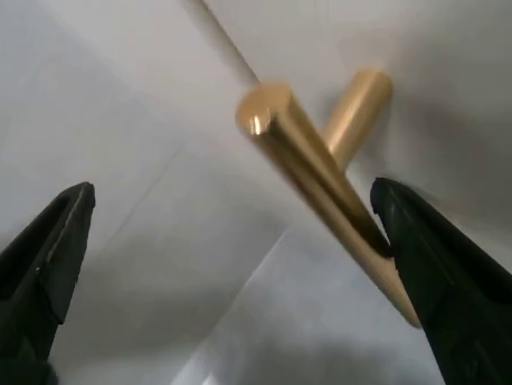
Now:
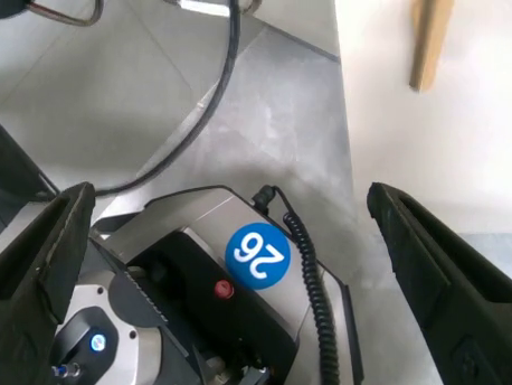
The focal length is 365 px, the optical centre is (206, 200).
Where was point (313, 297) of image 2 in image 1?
out of view
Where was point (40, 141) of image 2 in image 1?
[97, 336]
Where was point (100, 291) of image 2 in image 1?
out of view
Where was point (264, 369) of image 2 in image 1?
out of view
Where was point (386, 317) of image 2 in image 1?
out of view
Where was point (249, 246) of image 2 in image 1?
out of view
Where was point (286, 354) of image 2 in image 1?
out of view
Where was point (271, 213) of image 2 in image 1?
out of view
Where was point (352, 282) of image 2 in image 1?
out of view
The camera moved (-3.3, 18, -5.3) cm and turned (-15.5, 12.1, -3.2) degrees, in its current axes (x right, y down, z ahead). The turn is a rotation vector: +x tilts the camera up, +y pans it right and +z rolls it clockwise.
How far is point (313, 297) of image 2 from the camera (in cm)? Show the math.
In image 1: out of view, so can't triangulate
Depth: about 47.0 cm
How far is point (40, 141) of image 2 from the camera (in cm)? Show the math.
In image 1: (97, 336)
Lens distortion: small
Without the rotation = (97, 336) rotated by (15.5, -12.1, 3.2) degrees = (10, 230)
Disparity in y = 230 - 141 = 89 px
Pixels from centre = 230 - 200 = 30 px
Depth = (focal length * move down - pixels from centre * move ahead) / disparity = (365 * 18 - 30 * (-5.3)) / 89 = (6570 - (-159)) / 89 = 6729 / 89 = 75.6 cm
